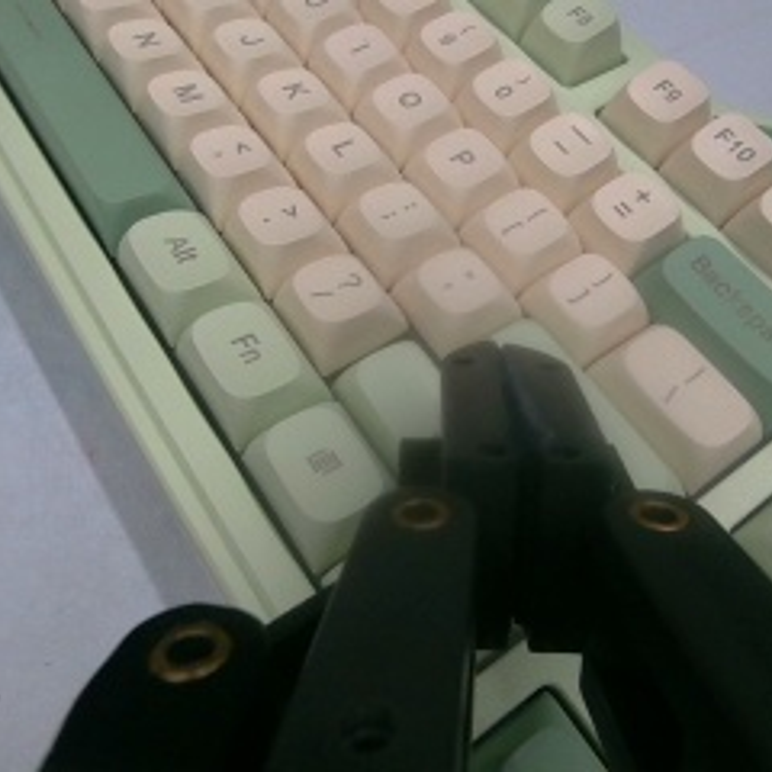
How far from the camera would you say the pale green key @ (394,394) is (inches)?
About 4.4 inches
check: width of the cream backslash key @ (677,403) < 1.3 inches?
Yes
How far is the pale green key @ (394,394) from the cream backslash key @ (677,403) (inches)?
About 1.8 inches
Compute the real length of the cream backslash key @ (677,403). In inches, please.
About 1.0 inches
